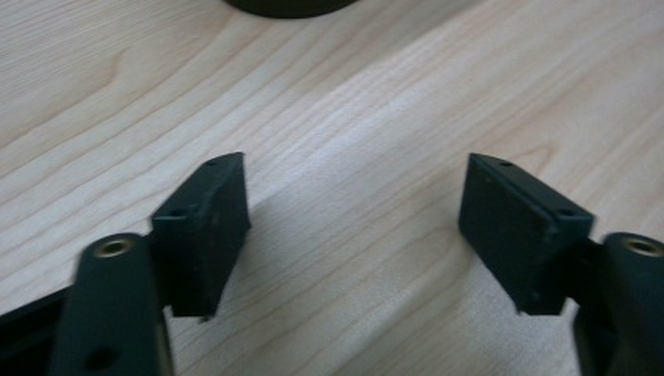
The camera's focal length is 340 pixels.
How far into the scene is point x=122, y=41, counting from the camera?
13.7 centimeters
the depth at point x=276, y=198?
10.9 centimeters
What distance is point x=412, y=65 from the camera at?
13.3 centimeters
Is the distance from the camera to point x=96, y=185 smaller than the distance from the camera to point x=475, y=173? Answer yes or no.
no
